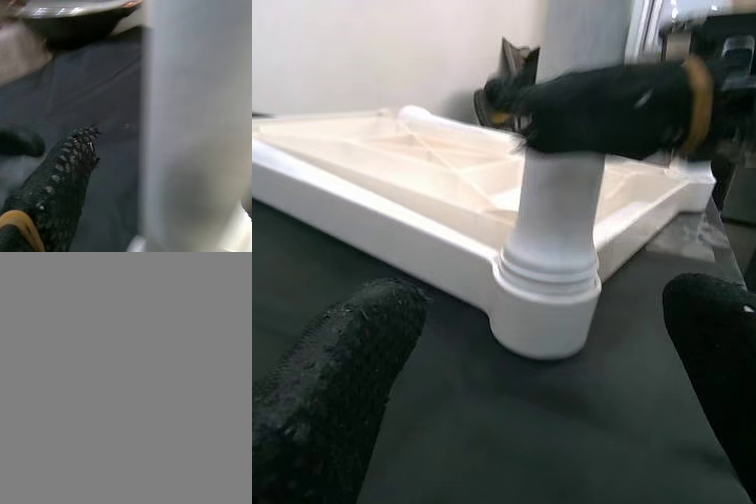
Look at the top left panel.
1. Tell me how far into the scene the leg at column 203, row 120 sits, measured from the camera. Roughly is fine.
0.05 meters.
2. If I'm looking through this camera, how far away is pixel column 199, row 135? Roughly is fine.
0.05 meters.
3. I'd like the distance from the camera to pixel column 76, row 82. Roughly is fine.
0.45 meters.
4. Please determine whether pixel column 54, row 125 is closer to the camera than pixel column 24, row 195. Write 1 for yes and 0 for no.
0
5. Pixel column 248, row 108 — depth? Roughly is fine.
0.05 meters.
